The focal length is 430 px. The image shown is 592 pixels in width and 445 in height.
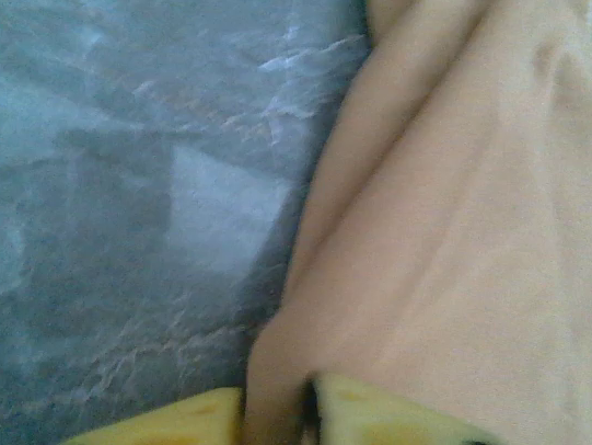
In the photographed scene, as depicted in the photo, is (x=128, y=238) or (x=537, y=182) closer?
(x=128, y=238)

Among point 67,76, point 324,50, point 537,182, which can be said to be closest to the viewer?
point 67,76

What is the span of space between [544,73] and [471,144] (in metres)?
0.032

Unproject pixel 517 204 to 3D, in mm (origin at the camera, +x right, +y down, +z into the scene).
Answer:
(59, -5, 119)

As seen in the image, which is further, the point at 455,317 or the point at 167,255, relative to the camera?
the point at 455,317

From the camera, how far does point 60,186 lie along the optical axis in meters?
0.075

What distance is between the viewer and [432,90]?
104 millimetres

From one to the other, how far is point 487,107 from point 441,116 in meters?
0.014

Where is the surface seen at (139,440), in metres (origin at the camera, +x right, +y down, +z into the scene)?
(-0.024, 0.034, 0.064)

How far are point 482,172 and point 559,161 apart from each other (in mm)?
31

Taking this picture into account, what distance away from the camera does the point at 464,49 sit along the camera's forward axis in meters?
0.106

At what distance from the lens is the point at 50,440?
0.078 m

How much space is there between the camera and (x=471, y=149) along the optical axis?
108mm

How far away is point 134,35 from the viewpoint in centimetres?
7.9

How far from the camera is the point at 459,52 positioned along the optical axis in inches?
4.20

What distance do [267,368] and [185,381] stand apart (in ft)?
0.057

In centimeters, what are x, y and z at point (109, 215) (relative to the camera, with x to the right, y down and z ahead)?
(-3.5, -0.1, 7.9)

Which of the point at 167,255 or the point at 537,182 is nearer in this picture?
the point at 167,255

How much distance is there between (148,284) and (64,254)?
1.6cm

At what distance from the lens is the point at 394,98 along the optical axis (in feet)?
0.327

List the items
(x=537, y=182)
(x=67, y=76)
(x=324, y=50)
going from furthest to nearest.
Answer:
(x=537, y=182)
(x=324, y=50)
(x=67, y=76)

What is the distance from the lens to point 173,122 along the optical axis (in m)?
0.083

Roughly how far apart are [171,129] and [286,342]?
0.049 metres
